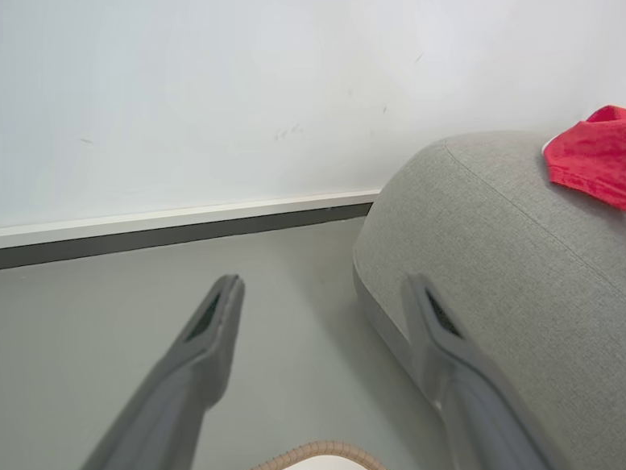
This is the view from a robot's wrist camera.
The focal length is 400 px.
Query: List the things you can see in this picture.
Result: Wall, baseboard, grey floor, grey cushioned seat, red cloth, gripper fingers, part of a round white object with a braided rim
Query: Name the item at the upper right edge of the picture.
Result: A red cloth
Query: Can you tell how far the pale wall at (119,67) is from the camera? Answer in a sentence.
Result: The distance between the camera and the pale wall at (119,67) comes out to 18.3 inches.
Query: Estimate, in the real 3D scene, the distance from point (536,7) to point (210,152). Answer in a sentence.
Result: In the real scene, point (536,7) and point (210,152) are separated by 26.3 inches, point to point.
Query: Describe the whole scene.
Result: A gripper's two grey fingers reach over a smooth grey floor beside a white wall with a few scuff marks. On the right is a large, rounded piece of grey upholstered furniture with a red cloth on it. Part of a white object with a tan braided rim shows at the bottom edge.
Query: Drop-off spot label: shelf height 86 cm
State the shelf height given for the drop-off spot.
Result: 86 cm
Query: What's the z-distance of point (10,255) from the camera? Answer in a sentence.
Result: From the look of it, point (10,255) is 21.2 inches from the camera.
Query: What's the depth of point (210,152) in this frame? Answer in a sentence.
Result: Seen from the camera, point (210,152) lies at a depth of 23.8 inches.
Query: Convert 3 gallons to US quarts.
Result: Three gallons is equal to 12 US quarts.
